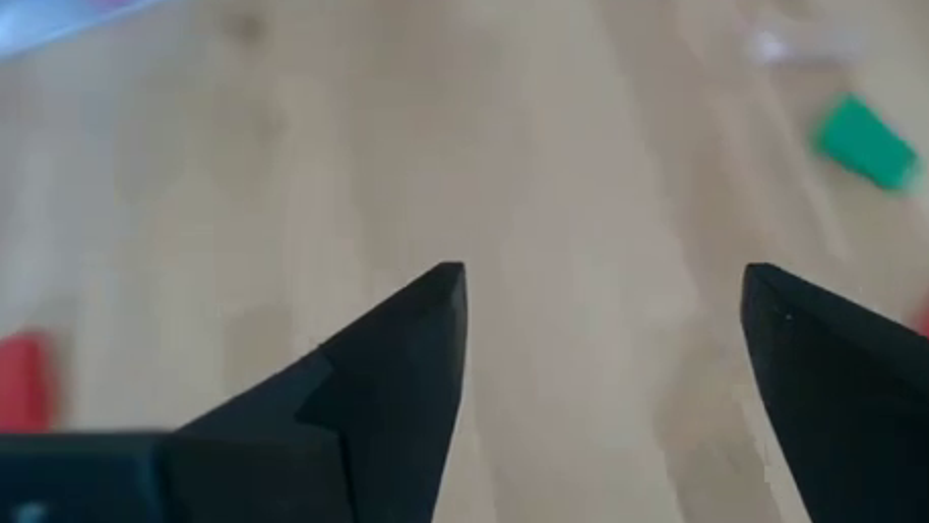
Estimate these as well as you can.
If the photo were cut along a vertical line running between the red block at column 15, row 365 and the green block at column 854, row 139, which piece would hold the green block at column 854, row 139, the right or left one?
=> right
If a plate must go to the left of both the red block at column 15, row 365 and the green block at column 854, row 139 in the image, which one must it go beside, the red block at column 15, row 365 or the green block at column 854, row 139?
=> the red block
